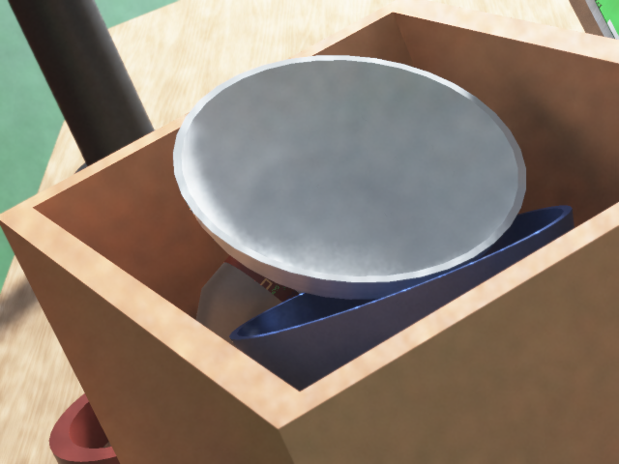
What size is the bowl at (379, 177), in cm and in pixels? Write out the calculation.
Physical size ≈ 12.7 cm
Endpoints: (176, 177), (525, 177)
Size in the image = 525 - 176 = 349 px
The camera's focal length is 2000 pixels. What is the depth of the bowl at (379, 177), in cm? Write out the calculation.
Distance from the camera = focal length × physical size / size in the image = 2000 × 12.7 / 349 = 72.8 cm
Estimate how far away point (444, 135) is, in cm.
76.5
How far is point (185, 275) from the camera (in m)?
0.830
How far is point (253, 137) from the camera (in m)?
0.763
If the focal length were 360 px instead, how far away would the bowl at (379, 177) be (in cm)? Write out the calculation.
Distance from the camera = focal length × physical size / size in the image = 360 × 12.7 / 349 = 13.1 cm
